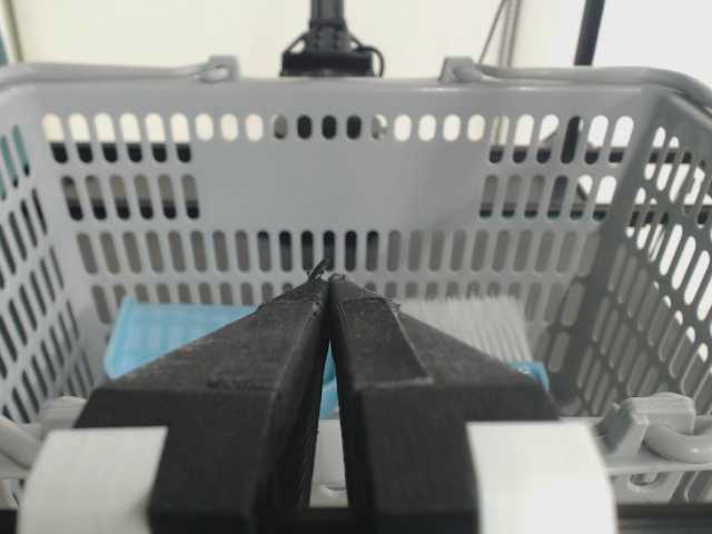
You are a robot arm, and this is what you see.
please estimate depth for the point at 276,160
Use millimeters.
460 millimeters
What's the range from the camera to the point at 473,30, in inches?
39.9 inches
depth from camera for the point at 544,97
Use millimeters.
425 millimeters
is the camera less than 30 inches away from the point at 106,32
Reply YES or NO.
NO
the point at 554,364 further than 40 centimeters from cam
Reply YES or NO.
YES
